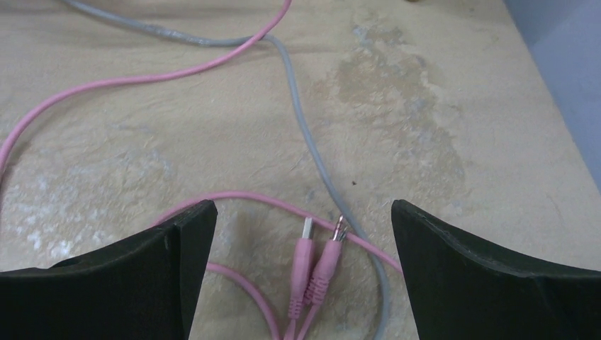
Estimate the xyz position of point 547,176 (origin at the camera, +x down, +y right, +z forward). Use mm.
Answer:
(1, 177, 223)

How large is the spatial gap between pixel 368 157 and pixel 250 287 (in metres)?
0.110

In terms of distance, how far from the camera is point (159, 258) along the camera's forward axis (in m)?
0.093

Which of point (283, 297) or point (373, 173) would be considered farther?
point (373, 173)

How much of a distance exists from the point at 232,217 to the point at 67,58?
151 millimetres

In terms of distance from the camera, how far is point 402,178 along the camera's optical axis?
204mm

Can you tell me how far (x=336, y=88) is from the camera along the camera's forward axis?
8.73 inches

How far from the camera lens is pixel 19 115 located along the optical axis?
0.179 meters

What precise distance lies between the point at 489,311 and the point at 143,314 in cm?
8.9

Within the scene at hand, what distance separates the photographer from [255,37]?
8.10 inches

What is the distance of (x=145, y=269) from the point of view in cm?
8.5

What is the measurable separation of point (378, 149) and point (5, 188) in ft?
0.710

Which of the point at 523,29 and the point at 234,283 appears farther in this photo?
the point at 523,29

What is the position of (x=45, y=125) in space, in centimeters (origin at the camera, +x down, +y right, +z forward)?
(-2.9, -15.3, 17.9)

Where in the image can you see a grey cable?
[310,142]

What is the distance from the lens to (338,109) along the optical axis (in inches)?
8.48

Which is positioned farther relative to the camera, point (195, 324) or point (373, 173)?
point (373, 173)

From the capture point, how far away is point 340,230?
6.76 inches
